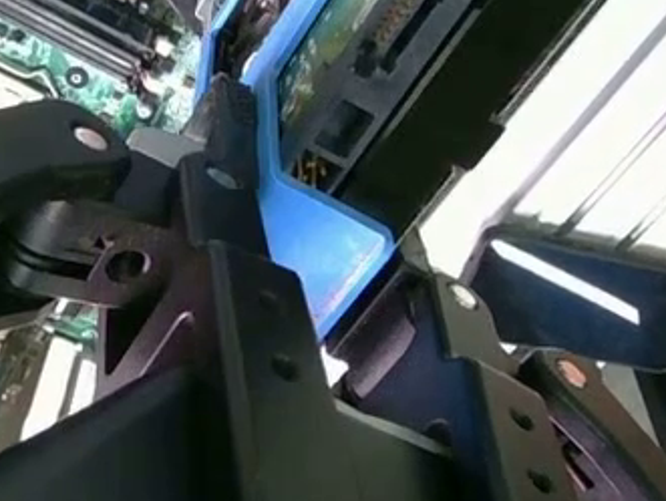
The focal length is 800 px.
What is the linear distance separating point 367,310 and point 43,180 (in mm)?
60

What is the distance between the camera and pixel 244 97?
148 mm

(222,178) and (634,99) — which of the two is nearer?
(222,178)

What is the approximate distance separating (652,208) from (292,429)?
464 mm

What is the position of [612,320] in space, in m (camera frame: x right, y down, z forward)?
(0.175, 0.044, 0.529)

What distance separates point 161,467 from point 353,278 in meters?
0.061

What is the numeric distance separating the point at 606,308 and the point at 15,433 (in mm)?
363

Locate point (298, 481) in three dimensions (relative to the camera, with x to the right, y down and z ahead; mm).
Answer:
(-3, 20, 69)

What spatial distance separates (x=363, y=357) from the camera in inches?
5.09

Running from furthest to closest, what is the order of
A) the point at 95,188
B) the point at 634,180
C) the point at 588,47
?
the point at 634,180
the point at 588,47
the point at 95,188

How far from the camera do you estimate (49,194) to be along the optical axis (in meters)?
0.095

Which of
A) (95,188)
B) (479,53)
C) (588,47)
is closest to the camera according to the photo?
(95,188)

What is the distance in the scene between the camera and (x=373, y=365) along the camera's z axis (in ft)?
0.418

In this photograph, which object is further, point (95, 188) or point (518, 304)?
point (518, 304)

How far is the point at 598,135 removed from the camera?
1.524 feet

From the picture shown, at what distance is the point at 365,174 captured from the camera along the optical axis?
5.33 inches

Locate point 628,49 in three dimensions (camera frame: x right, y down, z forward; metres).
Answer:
(0.156, -0.107, 0.437)

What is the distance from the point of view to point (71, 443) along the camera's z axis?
2.69 inches

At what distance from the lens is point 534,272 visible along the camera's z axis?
19.66 inches

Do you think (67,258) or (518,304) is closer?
(67,258)

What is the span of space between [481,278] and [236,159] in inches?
15.35

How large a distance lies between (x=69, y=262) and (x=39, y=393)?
378mm

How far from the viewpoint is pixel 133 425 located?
0.074 meters
